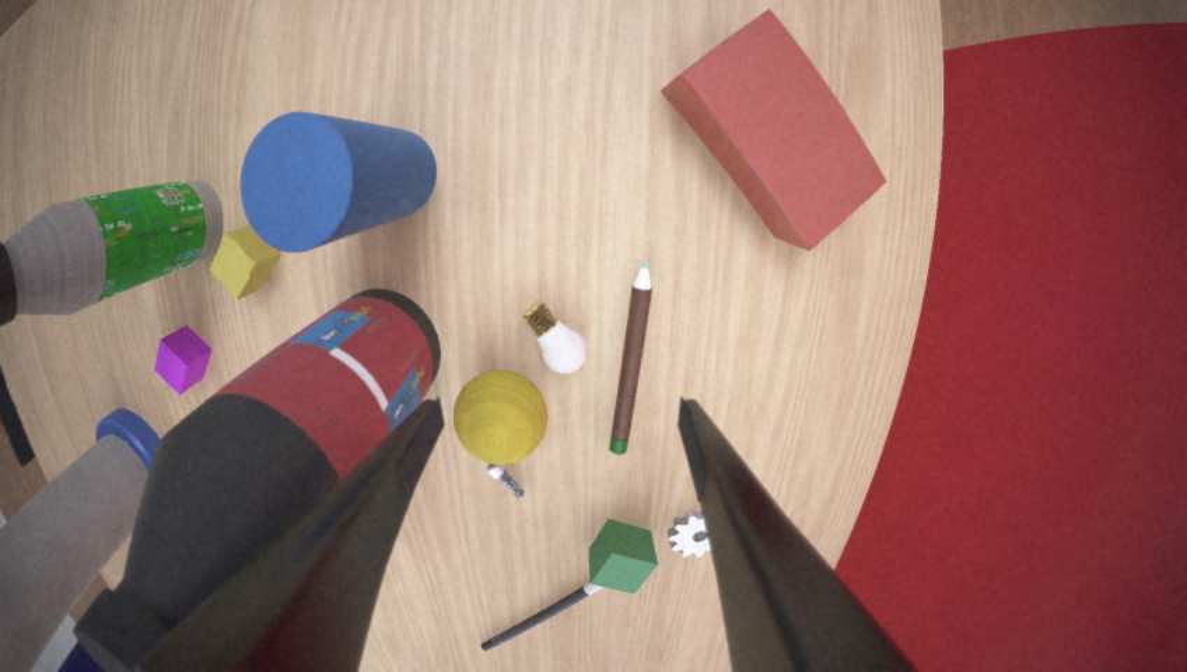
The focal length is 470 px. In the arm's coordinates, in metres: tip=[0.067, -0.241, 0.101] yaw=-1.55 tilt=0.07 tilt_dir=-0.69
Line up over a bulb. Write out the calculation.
Bulb: at (555, 339)
Where the gripper would land: (563, 313)
Gap right in the picture ≈ -0.004 m
Gap up in the picture ≈ -0.007 m
Picture right, in the arm's axes = (cos(yaw), sin(yaw)) = (cos(-1.55), sin(-1.55)) = (0.021, -1.000)
Picture up, in the arm's axes = (-sin(yaw), cos(yaw)) = (1.000, 0.021)
Move = gap right × picture right + gap up × picture up = -0.004 × (0.021, -1.000) + (-0.007) × (1.000, 0.021) = (-0.007, 0.004) m
Target = tip + move = (0.067, -0.241) + (-0.007, 0.004) = (0.060, -0.237) m
Distance to move = √((-0.007)² + 0.004²) = 0.008 m
Lined up before the move (within 0.02 m)? 0.008 < 0.02, so yes
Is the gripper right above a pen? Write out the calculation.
Pen: at (631, 361)
Where the gripper would land: (563, 313)
Gap right in the picture ≈ 0.031 m
Gap up in the picture ≈ -0.021 m
Picture right, in the arm's axes = (cos(yaw), sin(yaw)) = (cos(-1.55), sin(-1.55)) = (0.021, -1.000)
Picture up, in the arm's axes = (-sin(yaw), cos(yaw)) = (1.000, 0.021)
Move = gap right × picture right + gap up × picture up = 0.031 × (0.021, -1.000) + (-0.021) × (1.000, 0.021) = (-0.020, -0.031) m
Target = tip + move = (0.067, -0.241) + (-0.020, -0.031) = (0.047, -0.272) m
Distance to move = √((-0.020)² + (-0.031)²) = 0.037 m
Lined up (within 0.02 m)? 0.037 ≥ 0.02, so no
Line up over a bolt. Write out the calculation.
Bolt: at (506, 479)
Where the gripper would land: (563, 313)
Gap right in the picture ≈ -0.034 m
Gap up in the picture ≈ -0.088 m
Picture right, in the arm's axes = (cos(yaw), sin(yaw)) = (cos(-1.55), sin(-1.55)) = (0.021, -1.000)
Picture up, in the arm's axes = (-sin(yaw), cos(yaw)) = (1.000, 0.021)
Move = gap right × picture right + gap up × picture up = -0.034 × (0.021, -1.000) + (-0.088) × (1.000, 0.021) = (-0.089, 0.032) m
Target = tip + move = (0.067, -0.241) + (-0.089, 0.032) = (-0.022, -0.209) m
Distance to move = √((-0.089)² + 0.032²) = 0.095 m
Lined up before the move (within 0.02 m)? 0.095 ≥ 0.02, so no
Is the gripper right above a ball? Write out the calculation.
Ball: at (500, 416)
Where the gripper would land: (563, 313)
Gap right in the picture ≈ -0.027 m
Gap up in the picture ≈ -0.030 m
Picture right, in the arm's axes = (cos(yaw), sin(yaw)) = (cos(-1.55), sin(-1.55)) = (0.021, -1.000)
Picture up, in the arm's axes = (-sin(yaw), cos(yaw)) = (1.000, 0.021)
Move = gap right × picture right + gap up × picture up = -0.027 × (0.021, -1.000) + (-0.030) × (1.000, 0.021) = (-0.031, 0.026) m
Target = tip + move = (0.067, -0.241) + (-0.031, 0.026) = (0.036, -0.215) m
Distance to move = √((-0.031)² + 0.026²) = 0.040 m
Lined up (within 0.02 m)? 0.040 ≥ 0.02, so no
